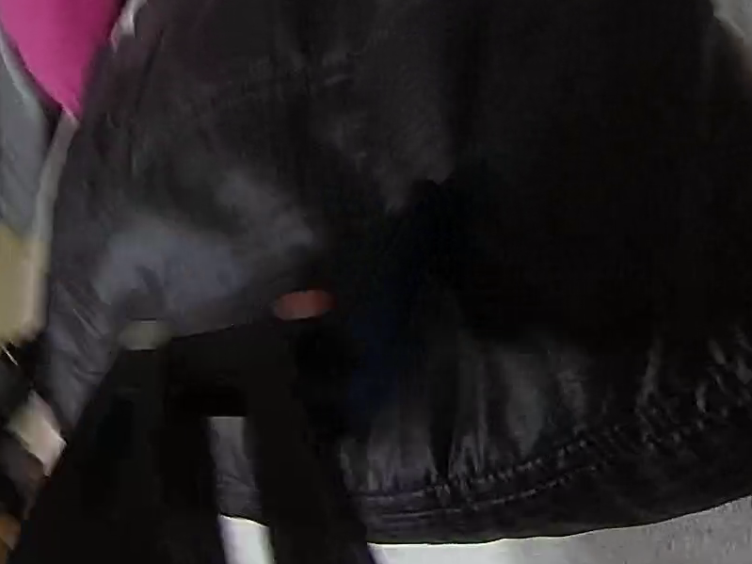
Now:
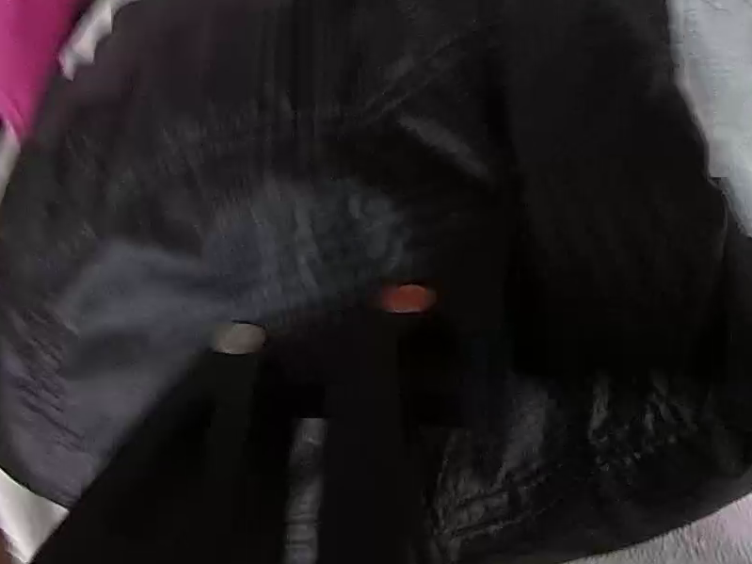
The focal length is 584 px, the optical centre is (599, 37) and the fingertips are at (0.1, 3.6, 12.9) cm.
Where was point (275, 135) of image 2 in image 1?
[284, 83]
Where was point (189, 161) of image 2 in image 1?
[202, 121]
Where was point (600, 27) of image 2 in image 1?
out of view
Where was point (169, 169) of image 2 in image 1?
[184, 131]
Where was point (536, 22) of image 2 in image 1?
out of view
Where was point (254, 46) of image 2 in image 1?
out of view
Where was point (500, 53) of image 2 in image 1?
out of view
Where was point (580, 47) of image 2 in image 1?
out of view
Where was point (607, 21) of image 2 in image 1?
out of view
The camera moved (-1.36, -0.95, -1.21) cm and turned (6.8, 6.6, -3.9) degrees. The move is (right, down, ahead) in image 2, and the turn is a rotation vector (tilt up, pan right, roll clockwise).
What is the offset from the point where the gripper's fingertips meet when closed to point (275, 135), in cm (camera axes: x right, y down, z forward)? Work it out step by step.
Match in image 1: (284, 83)
Lens distortion: noticeable, but triangulation still works here
Corrected for the turn = (284, 83) rotated by (-6.8, -6.6, 3.9) degrees = (180, 134)
Disparity in x = 180 − 275 = -95 px
Pixels from centre = 180 − 599 = -419 px
Depth = (focal length × move right − pixels from centre × move ahead) ÷ disparity = (584 × (-1.36) − (-419) × (-1.21)) ÷ (-95) = (-794.24 − 506.99) ÷ (-95) = -1301.23 ÷ (-95) = 13.7 cm
Right of the camera ≈ -8.6 cm
Down from the camera ≈ 2.6 cm
From the fingertips = (right, down, depth) − fingertips = (-8.6, 2.6, 13.7) − (0.1, 3.6, 12.9) = (-8.7, -1.0, 0.8) cm
If I closed now, would that point be between the fingertips? no
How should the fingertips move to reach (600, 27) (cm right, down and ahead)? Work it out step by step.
Match in image 1: out of view, so can't triangulate
Depth by eye ≈ 14.1 cm
Right of the camera = (x − centre x) × depth ÷ focal length = (600 − 599) × 14.1 ÷ 584 = 0.0 cm
Down from the camera = (y − centre y) × depth ÷ focal length = (27 − 37) × 14.1 ÷ 584 = -0.2 cm
From the fingertips = (right, down, depth) − fingertips = (0.0, -0.2, 14.1) − (0.1, 3.6, 12.9) = (-0.1, -3.8, 1.2) cm
If I closed now, would that point be between the fingertips? no
